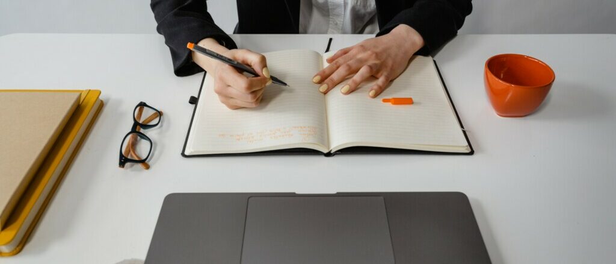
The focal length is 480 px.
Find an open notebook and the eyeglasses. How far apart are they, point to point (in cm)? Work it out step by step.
Open notebook: pixel (328, 114), depth ~ 64.5 cm
Eyeglasses: pixel (138, 136), depth ~ 63.7 cm
Offset in the image plane ~ 25.5 cm
Depth offset = 64.5 - 63.7 = 0.8 cm
Total distance = sqrt(offset in the image plane**2 + depth offset**2) = sqrt(25.5**2 + 0.8**2) = 25.5 cm
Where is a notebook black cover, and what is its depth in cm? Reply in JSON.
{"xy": [332, 154], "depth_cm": 60.8}
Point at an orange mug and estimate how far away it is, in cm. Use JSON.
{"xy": [517, 84], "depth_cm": 69.6}
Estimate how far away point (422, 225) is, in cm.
52.2
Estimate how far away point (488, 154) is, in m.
0.61
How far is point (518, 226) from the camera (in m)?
0.54
